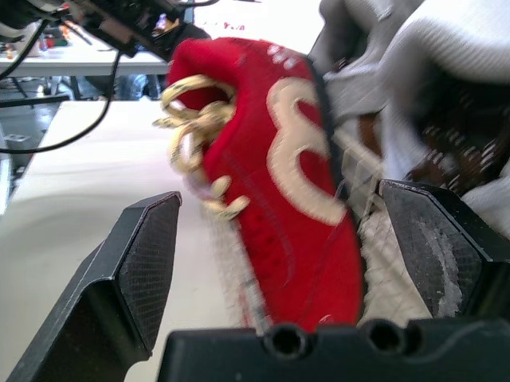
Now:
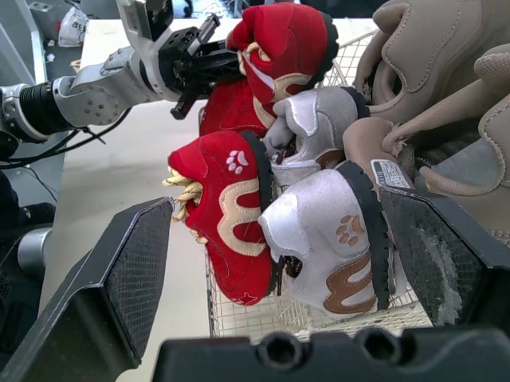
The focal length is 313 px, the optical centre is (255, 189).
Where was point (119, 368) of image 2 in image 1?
on the gripper
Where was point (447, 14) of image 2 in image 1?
out of view
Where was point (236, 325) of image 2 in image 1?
out of view
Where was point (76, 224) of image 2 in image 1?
out of view
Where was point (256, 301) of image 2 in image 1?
hidden
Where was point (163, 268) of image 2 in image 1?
on the gripper
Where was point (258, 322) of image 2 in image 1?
out of view
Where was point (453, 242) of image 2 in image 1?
on the gripper
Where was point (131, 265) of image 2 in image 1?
on the gripper
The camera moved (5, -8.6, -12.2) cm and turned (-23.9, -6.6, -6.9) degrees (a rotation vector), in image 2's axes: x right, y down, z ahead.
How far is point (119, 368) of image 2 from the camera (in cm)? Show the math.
Match in image 1: it moves with the camera, so can't triangulate
Estimated depth ≈ 6.8 cm
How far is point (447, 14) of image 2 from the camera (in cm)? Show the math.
Match in image 1: out of view, so can't triangulate
Estimated depth ≈ 16.6 cm
